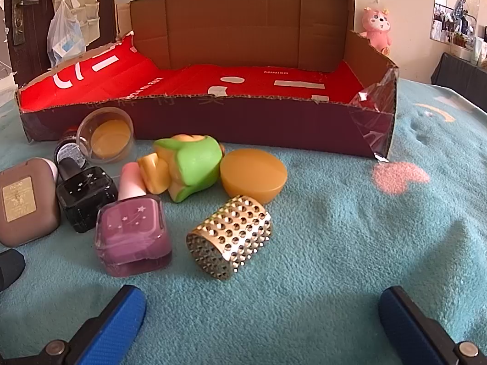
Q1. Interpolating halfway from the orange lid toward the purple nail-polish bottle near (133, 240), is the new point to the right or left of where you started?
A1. left

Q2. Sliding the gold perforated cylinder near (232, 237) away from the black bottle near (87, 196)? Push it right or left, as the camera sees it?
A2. right

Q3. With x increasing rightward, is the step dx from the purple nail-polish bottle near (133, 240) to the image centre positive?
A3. yes

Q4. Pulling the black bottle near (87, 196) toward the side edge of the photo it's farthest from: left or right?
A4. right

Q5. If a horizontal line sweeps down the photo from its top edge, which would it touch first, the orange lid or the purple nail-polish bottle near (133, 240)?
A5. the orange lid

